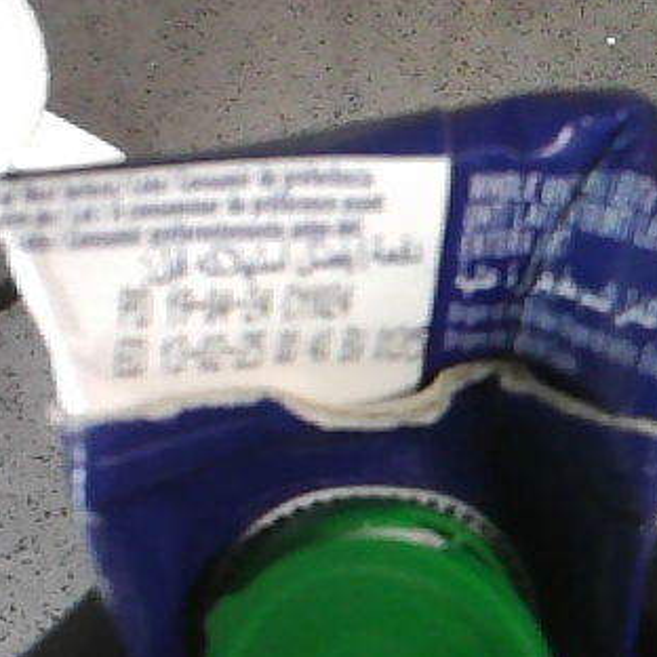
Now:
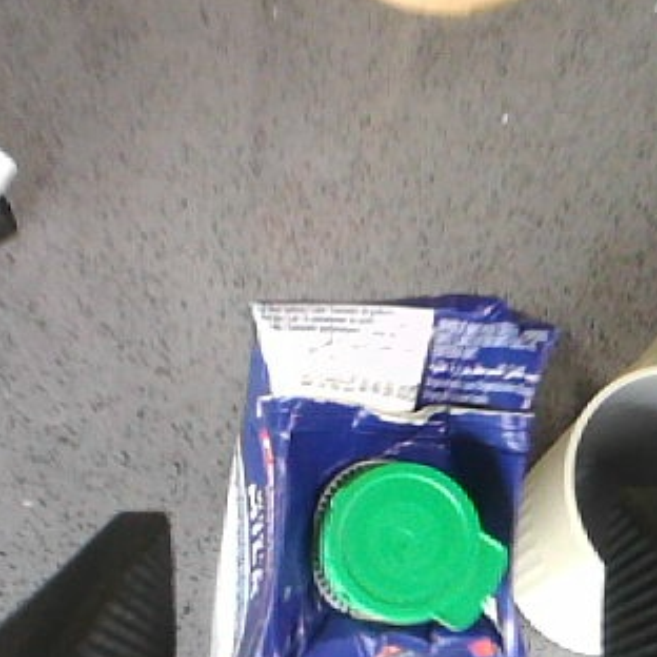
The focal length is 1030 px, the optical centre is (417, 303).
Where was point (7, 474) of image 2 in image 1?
hidden
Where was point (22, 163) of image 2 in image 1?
[124, 158]
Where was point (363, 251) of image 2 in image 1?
hidden
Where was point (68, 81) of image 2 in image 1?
[157, 68]
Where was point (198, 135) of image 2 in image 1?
[295, 105]
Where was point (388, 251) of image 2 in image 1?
hidden
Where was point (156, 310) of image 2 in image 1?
hidden
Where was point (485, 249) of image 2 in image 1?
hidden
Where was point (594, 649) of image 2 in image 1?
out of view
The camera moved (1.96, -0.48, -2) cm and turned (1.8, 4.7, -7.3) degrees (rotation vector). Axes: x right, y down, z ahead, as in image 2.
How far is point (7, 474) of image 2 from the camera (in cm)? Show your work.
Match in image 1: hidden, so can't triangulate
Estimated depth ~ 39.3 cm
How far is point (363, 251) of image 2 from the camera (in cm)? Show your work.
Match in image 1: hidden, so can't triangulate
Estimated depth ~ 46.0 cm
